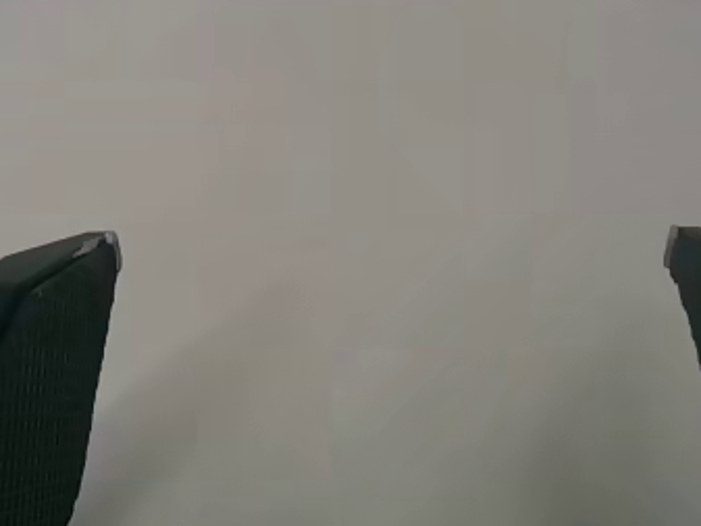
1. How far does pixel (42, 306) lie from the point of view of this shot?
Approximately 7.7 cm
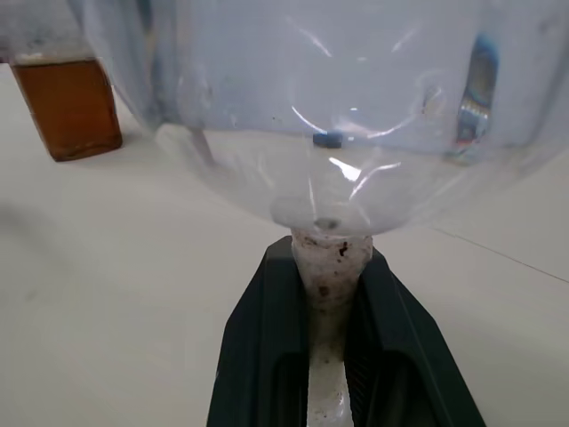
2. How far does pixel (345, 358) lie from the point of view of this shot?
Approximately 7.5 cm
